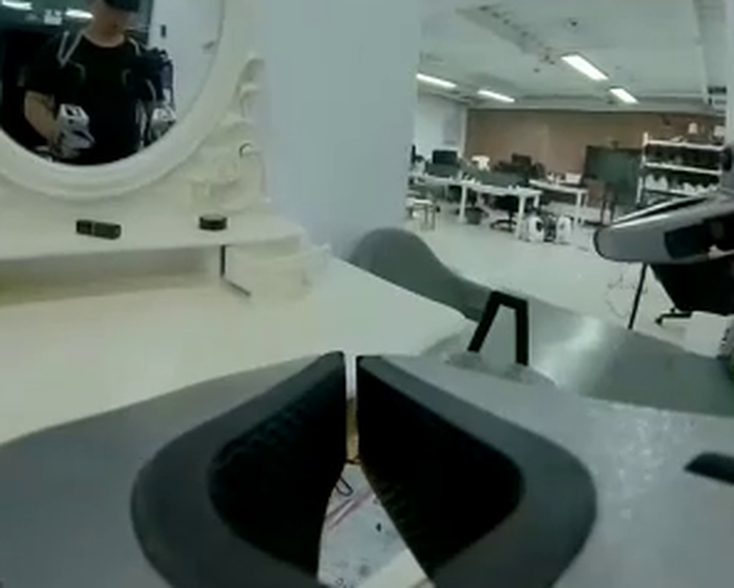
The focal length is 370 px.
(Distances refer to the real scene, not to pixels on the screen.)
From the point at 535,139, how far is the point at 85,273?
21.196ft

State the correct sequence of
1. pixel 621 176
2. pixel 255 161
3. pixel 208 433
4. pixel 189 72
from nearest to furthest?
1. pixel 208 433
2. pixel 189 72
3. pixel 255 161
4. pixel 621 176

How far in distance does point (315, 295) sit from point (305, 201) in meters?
0.286

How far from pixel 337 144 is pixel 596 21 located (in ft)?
13.182

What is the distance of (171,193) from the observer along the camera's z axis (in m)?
0.601

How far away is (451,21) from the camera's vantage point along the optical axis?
3182mm

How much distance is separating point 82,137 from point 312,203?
0.505 meters

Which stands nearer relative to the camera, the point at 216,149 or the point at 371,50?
the point at 216,149

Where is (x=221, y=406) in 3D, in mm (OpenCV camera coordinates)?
(-33, 27, 86)

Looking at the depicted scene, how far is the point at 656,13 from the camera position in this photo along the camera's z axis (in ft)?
7.765

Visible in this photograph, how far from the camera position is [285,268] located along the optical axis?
56.9 centimetres

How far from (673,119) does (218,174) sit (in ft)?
23.484

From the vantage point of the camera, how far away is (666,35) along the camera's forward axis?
2781 mm

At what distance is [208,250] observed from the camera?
23.95 inches

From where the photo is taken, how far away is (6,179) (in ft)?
1.327

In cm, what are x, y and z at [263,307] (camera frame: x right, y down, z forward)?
(-15.7, 2.4, 57.0)

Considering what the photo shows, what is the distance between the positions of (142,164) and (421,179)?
18.695ft

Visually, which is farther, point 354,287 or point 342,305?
point 354,287

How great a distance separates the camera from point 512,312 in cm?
112.0

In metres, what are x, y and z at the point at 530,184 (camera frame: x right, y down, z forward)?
(2.694, -1.677, 5.660)

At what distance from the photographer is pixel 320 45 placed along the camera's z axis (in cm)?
69.0

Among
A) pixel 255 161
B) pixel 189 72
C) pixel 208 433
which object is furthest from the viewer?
pixel 255 161

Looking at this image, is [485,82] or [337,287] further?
[485,82]
